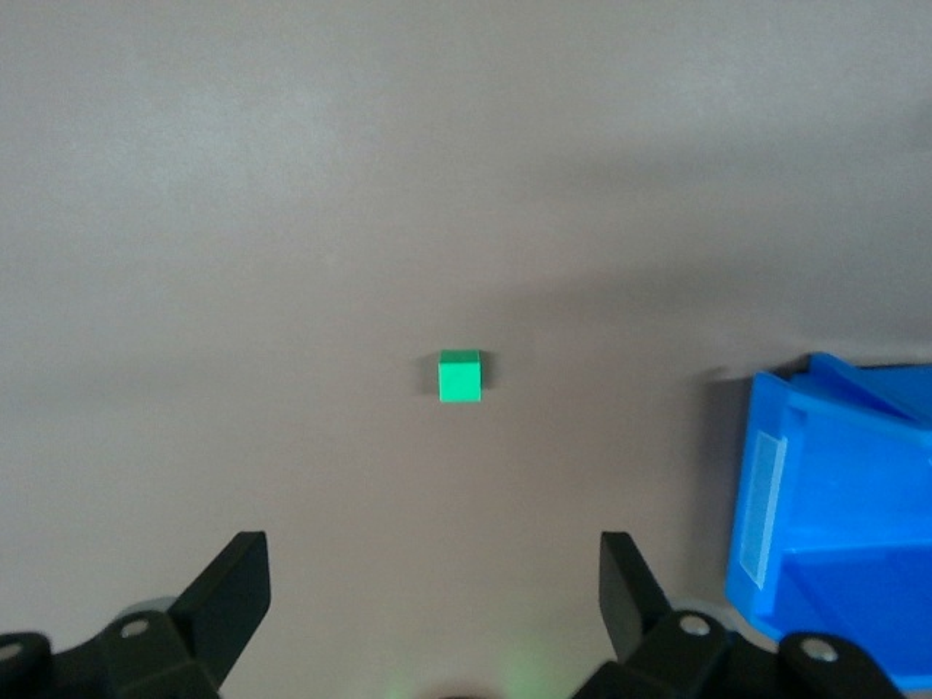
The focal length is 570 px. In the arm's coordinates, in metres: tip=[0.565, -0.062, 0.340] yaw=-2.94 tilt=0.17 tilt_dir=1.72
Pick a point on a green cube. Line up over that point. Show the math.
Green cube: pixel (460, 364)
Spot straight below the gripper: (461, 327)
Error right in the picture ≈ -0.001 m
Error up in the picture ≈ -0.028 m
Picture right, in the arm's axes = (cos(yaw), sin(yaw)) = (cos(-2.94), sin(-2.94)) = (-0.980, -0.200)
Picture up, in the arm's axes = (-sin(yaw), cos(yaw)) = (0.200, -0.980)
Move = error right · picture right + error up · picture up = -0.001 · (-0.980, -0.200) + (-0.028) · (0.200, -0.980) = (-0.005, 0.028) m
Goal = tip + move = (0.565, -0.062) + (-0.005, 0.028) = (0.560, -0.034) m
Distance to move = √((-0.005)² + 0.028²) = 0.028 m
Lined up before moving (within 0.02 m)? 0.028 ≥ 0.02, so no
